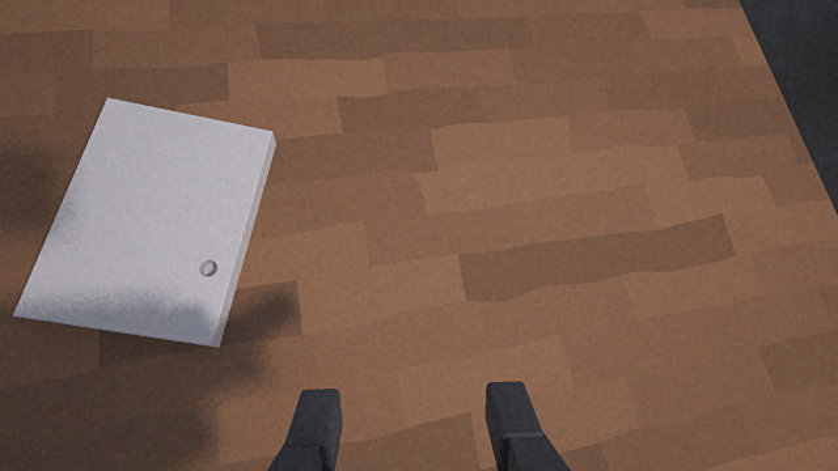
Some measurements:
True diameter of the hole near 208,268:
0.8 cm
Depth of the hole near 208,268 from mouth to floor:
0.6 cm
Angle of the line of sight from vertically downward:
19 degrees
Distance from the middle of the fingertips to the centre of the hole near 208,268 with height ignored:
9.2 cm
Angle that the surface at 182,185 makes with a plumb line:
90 degrees
